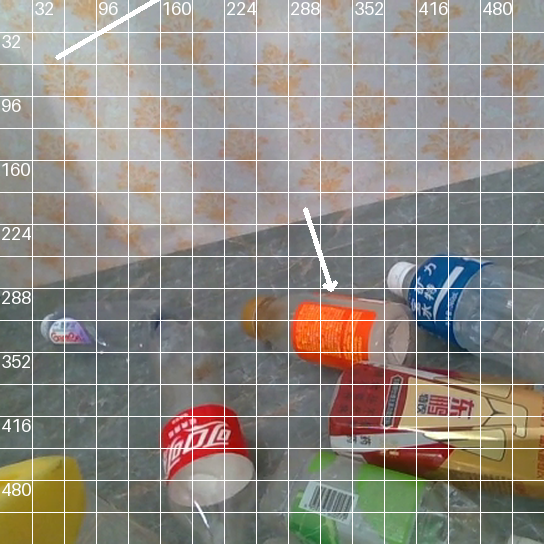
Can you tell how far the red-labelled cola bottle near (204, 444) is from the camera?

about 13.4 in

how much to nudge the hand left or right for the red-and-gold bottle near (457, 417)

3.0 in right

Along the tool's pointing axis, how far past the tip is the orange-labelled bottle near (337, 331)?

about 9.7 in

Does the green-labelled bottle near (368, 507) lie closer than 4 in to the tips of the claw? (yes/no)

no

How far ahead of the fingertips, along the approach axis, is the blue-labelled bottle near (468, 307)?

about 9.0 in

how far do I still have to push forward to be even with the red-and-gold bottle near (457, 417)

about 6.0 in

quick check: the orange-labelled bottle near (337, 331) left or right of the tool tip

right

